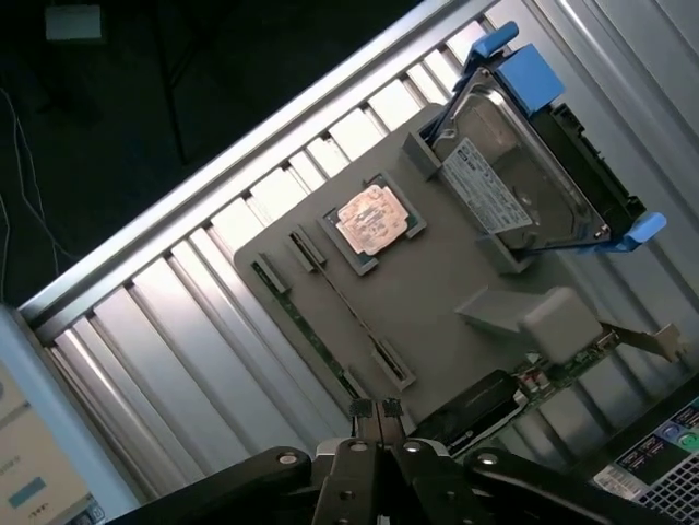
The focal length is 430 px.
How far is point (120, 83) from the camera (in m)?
1.192
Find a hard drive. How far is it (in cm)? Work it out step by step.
Location: (532, 181)
Edges: (462, 89), (584, 245)
Span in the image = √((584 − 462)² + (245 − 89)²) = 198 px
True span ≈ 10.2 cm
Depth = focal length × true span ÷ span in the image = 430 × 10.2 ÷ 198 = 22.2 cm
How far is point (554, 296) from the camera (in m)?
0.204
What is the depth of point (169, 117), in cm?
110.6
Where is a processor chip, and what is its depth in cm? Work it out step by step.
Location: (372, 219)
Edges: (346, 239), (398, 200)
Span in the image = √((398 − 346)² + (239 − 200)²) = 65 px
True span ≈ 4.9 cm
Depth = focal length × true span ÷ span in the image = 430 × 4.9 ÷ 65 = 32.4 cm
